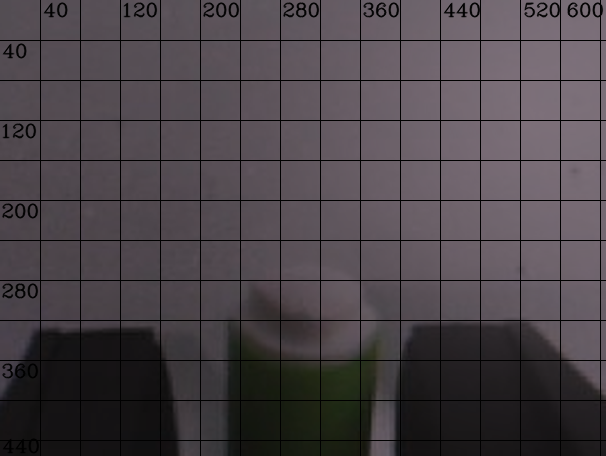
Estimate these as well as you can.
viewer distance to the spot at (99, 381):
102 mm
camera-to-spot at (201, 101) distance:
117 mm
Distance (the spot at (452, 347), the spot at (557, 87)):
31 mm
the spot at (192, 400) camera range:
129 mm
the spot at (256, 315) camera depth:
114 mm
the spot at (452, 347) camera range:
110 mm
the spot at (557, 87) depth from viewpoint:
119 mm
